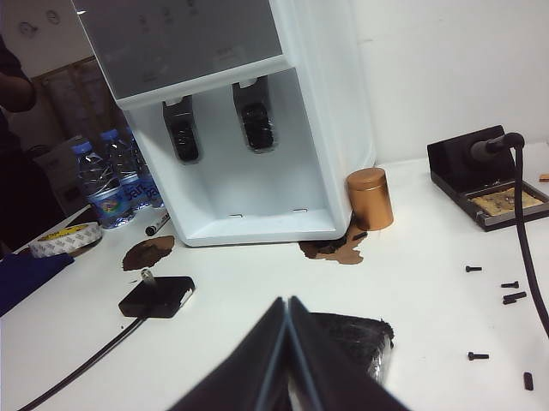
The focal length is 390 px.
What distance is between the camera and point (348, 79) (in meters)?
0.500

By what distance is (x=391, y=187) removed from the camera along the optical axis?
548 millimetres

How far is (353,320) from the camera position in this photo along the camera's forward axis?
303 millimetres

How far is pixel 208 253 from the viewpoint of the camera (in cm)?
53.5

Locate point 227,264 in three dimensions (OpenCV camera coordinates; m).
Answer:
(-0.065, 0.075, 0.489)

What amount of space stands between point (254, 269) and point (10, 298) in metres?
0.377

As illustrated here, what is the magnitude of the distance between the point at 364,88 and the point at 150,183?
0.444 m

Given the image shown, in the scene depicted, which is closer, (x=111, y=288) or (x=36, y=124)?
(x=111, y=288)

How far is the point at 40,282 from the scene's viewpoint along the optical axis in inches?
23.64

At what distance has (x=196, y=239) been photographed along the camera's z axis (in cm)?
55.0

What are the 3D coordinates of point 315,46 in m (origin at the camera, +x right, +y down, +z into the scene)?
(0.036, -0.160, 0.396)

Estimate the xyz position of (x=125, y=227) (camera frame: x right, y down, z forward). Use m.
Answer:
(-0.289, 0.043, 0.735)

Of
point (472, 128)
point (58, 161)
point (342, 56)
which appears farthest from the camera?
point (58, 161)

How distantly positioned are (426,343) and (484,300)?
0.066 meters

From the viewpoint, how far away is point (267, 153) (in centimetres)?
48.6

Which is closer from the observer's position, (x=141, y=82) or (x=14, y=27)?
(x=141, y=82)

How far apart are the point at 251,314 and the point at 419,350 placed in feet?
0.530

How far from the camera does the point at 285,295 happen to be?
396 millimetres

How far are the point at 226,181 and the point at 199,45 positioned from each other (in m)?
0.192

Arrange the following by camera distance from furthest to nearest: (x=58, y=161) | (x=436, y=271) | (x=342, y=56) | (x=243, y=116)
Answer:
1. (x=58, y=161)
2. (x=342, y=56)
3. (x=243, y=116)
4. (x=436, y=271)

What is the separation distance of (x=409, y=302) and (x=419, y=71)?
14.43 inches

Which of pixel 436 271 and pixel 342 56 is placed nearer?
pixel 436 271

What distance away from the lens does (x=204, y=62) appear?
1.305 feet
